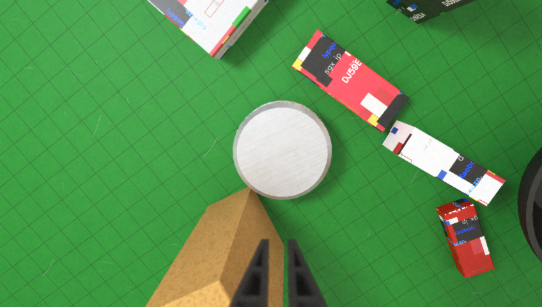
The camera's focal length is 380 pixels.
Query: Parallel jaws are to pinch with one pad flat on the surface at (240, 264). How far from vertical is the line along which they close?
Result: 90 deg
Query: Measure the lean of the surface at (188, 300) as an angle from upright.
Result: 89 deg
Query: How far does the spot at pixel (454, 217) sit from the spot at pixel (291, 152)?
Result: 0.160 m
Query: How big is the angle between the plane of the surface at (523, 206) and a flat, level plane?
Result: 80 deg
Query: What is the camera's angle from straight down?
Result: 12 deg
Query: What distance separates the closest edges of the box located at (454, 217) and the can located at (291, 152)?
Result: 0.114 m
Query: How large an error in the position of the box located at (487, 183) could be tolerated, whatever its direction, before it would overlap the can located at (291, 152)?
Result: 0.049 m
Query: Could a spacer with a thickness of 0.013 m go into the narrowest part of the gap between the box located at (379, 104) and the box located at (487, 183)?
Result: no
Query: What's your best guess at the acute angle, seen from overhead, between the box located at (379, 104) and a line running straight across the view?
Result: 35 deg
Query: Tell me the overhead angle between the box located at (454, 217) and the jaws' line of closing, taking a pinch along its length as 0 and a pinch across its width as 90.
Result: 68 deg
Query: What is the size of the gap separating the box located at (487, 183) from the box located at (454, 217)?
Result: 0.011 m
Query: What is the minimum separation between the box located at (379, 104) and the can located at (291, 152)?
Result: 0.021 m
